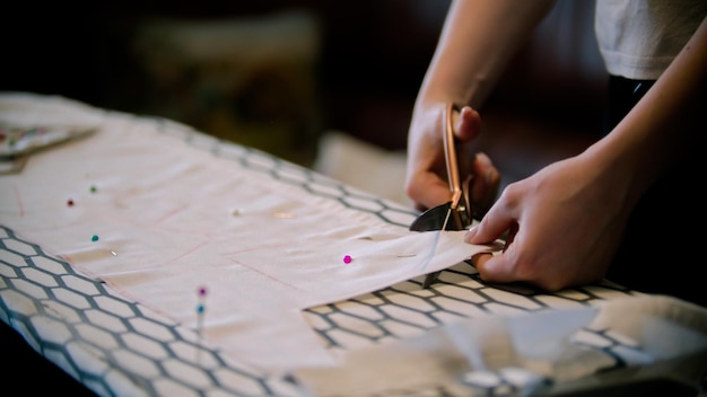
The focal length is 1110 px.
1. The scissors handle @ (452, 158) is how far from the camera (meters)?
1.138 meters from the camera.
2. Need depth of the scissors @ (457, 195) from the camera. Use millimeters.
Estimated at 1103 millimeters.
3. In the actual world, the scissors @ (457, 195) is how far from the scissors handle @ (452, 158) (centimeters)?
Looks like 5.2 centimeters.
